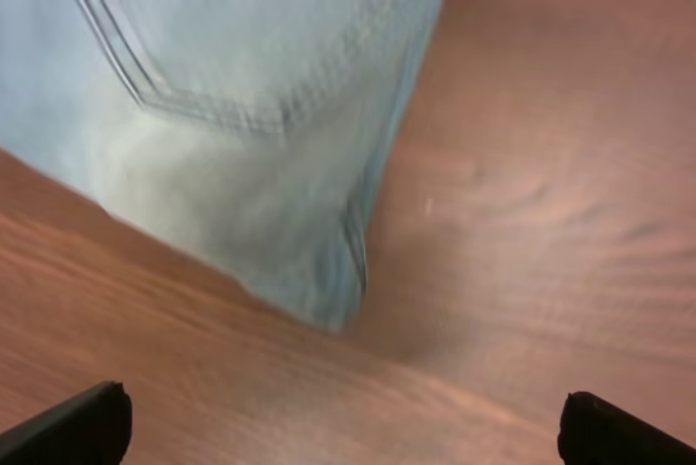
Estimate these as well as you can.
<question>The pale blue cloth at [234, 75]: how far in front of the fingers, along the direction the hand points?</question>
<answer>Roughly 197 millimeters.</answer>
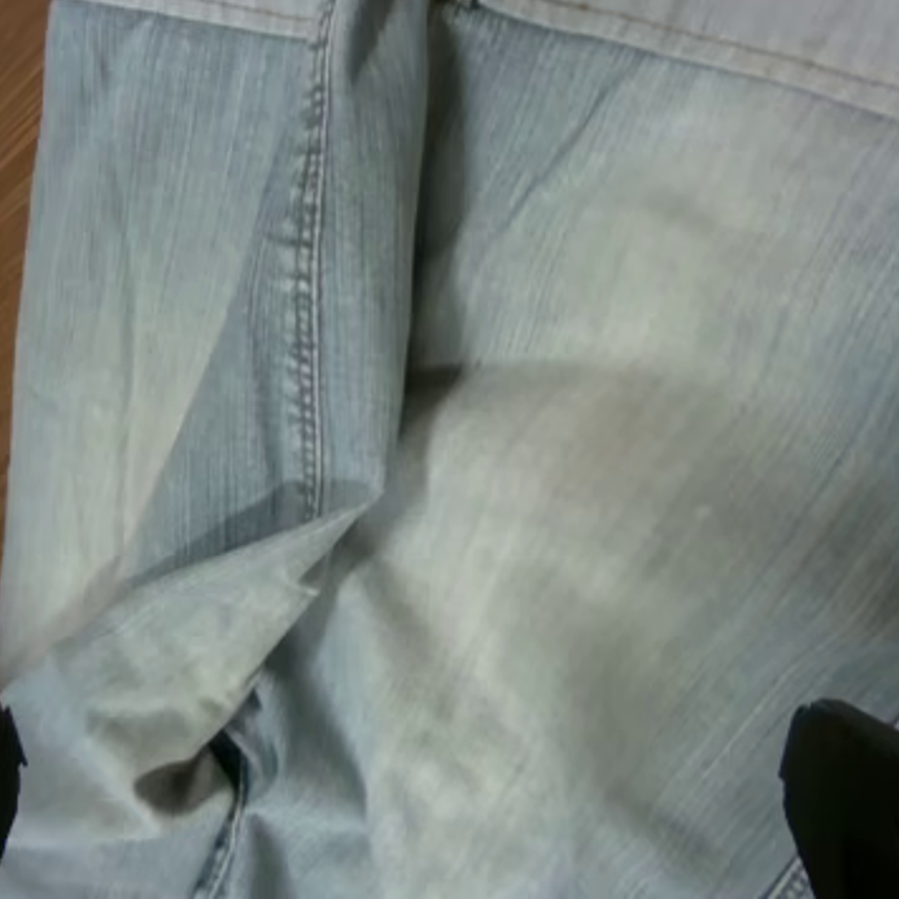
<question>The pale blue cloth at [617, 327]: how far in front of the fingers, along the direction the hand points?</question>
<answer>Roughly 144 millimeters.</answer>
